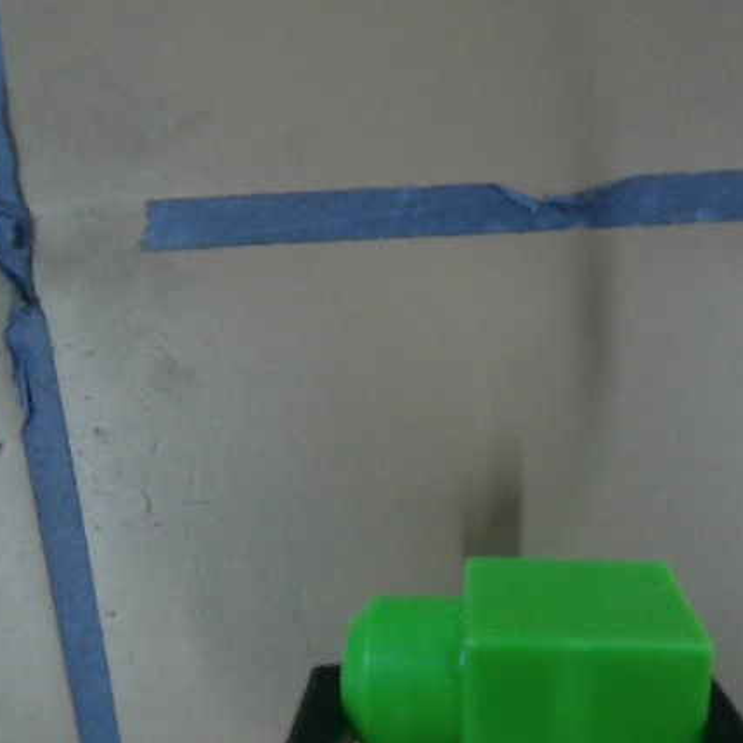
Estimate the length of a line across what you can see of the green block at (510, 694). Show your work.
Real size ≈ 5.5 cm
Edges: (343, 694), (707, 694)
Apparent size = 707 - 343 = 364 px
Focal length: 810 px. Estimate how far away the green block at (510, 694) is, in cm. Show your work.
Depth = focal length · real size / apparent size = 810 · 5.5 / 364 = 12.2 cm
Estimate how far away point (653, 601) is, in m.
0.127
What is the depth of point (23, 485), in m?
0.182
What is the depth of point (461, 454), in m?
0.178
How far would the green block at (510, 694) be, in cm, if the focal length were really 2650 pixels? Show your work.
Depth = focal length · real size / apparent size = 2650 · 5.5 / 364 = 40.0 cm
